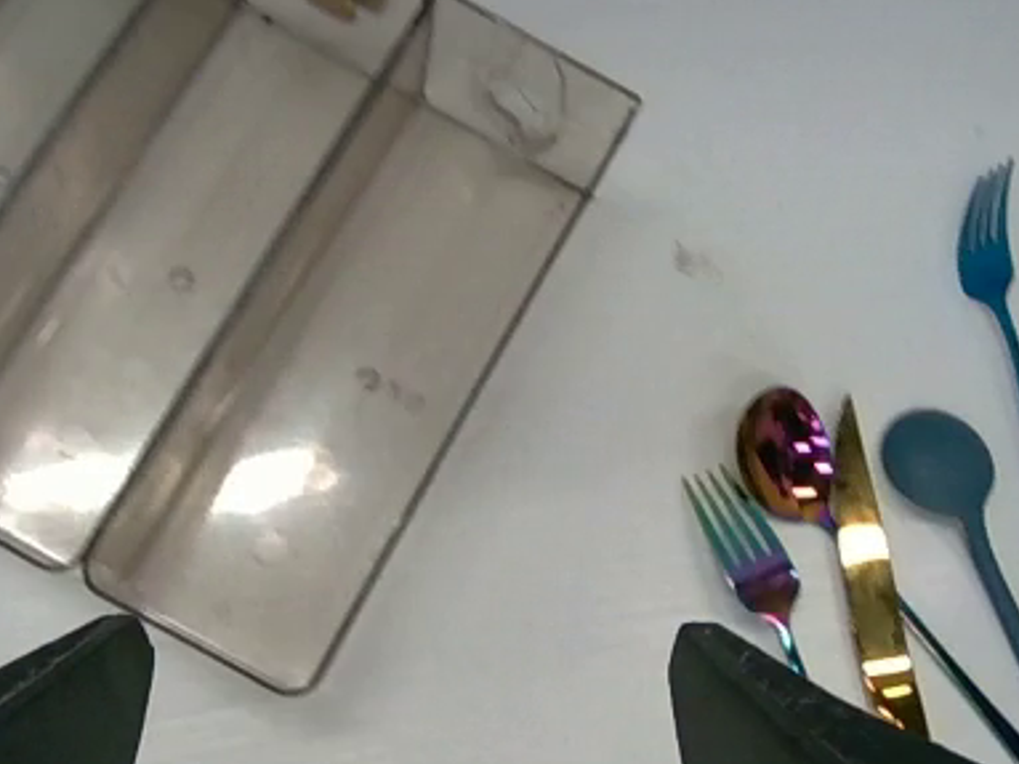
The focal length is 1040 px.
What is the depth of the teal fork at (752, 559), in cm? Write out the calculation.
Actual size: about 7.4 cm
Opposite edges: (709, 471), (799, 652)
Apparent size = sqrt((799 - 709)^2 + (652 - 471)^2) = 202 px
Depth = focal length * actual size / apparent size = 1040 * 7.4 / 202 = 38.1 cm
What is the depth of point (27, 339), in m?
0.371
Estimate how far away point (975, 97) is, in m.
0.428
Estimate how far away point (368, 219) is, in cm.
39.2
